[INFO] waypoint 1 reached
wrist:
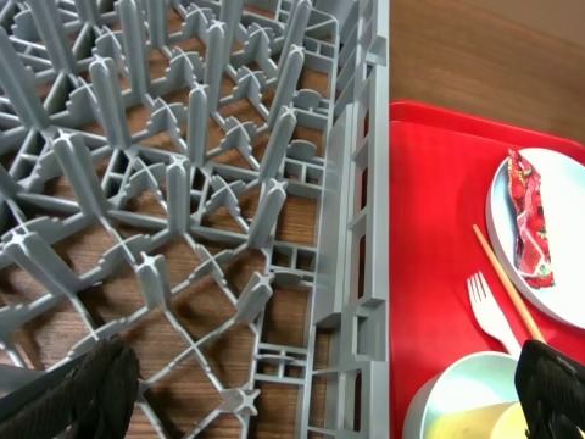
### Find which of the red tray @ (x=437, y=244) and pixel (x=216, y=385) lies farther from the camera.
The red tray @ (x=437, y=244)

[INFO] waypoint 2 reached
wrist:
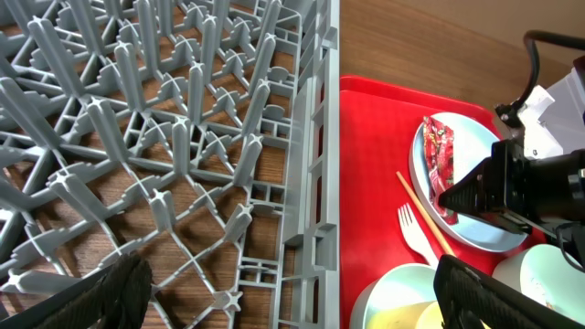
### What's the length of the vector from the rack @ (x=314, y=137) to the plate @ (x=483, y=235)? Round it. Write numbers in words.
Twenty-five centimetres

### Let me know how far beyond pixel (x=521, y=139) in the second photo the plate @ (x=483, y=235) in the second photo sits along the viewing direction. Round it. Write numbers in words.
Seven centimetres

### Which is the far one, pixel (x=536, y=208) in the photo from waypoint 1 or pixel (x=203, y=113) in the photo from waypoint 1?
Pixel (x=536, y=208) in the photo from waypoint 1

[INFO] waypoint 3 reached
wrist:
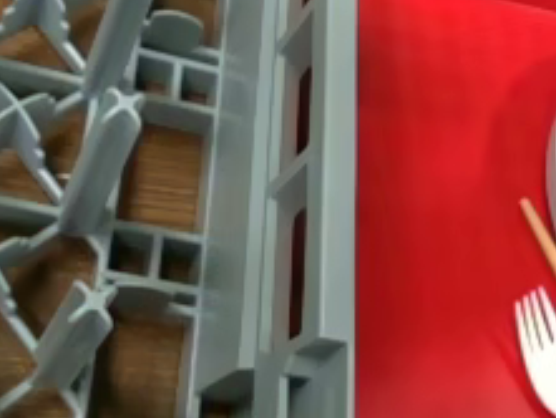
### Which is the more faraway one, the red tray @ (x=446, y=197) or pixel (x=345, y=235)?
The red tray @ (x=446, y=197)

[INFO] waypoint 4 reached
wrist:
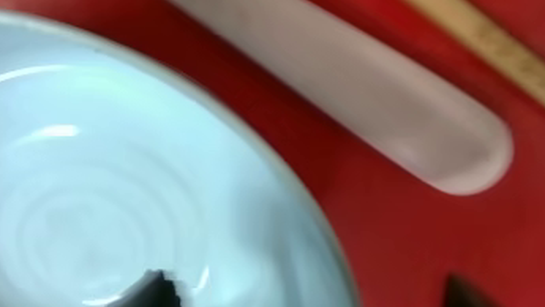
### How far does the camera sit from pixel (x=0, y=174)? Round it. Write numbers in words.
Twelve centimetres

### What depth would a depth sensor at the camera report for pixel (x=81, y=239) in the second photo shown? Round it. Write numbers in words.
Twenty-three centimetres

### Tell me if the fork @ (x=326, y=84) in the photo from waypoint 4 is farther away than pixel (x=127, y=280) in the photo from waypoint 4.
No

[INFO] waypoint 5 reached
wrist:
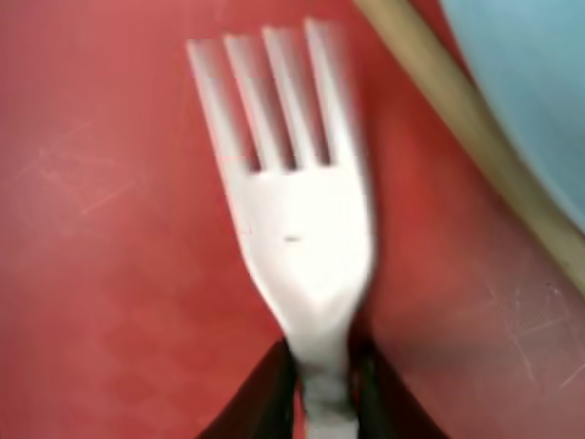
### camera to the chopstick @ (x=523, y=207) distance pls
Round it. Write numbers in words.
Seven centimetres

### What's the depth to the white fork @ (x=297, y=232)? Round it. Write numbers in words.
Eight centimetres

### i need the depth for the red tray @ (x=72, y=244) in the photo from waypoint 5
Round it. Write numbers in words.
Nine centimetres

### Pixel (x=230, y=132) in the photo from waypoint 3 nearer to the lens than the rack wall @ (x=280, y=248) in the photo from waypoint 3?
No

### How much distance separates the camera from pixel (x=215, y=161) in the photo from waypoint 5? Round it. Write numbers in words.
Eight centimetres

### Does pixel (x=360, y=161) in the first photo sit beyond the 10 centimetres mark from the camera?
Yes

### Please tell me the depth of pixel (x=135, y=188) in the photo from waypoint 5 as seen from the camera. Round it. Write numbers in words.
Eight centimetres

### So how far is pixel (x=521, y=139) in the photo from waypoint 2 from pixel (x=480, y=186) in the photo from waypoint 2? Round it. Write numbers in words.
Six centimetres

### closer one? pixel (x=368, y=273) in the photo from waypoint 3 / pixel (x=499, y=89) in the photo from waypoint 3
Pixel (x=368, y=273) in the photo from waypoint 3

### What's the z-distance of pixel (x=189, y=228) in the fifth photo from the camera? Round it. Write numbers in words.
Eight centimetres

